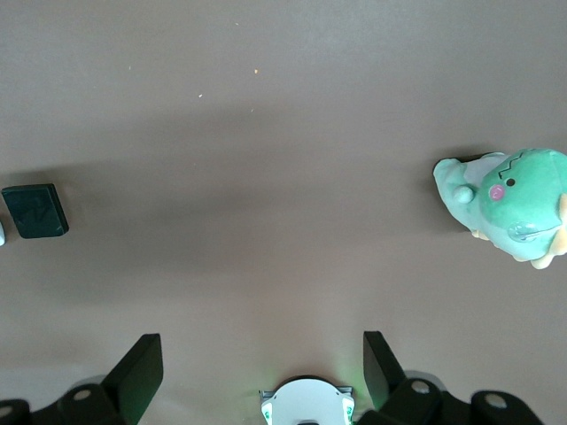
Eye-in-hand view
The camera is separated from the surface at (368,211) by 53.3 centimetres.
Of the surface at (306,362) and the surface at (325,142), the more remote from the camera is the surface at (306,362).
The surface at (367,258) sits 56.7 centimetres from the camera.
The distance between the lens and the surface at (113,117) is 47.9 centimetres.
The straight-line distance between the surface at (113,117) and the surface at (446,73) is 45.9 centimetres.
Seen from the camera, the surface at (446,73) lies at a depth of 45.1 centimetres.
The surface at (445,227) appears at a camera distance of 54.3 centimetres.
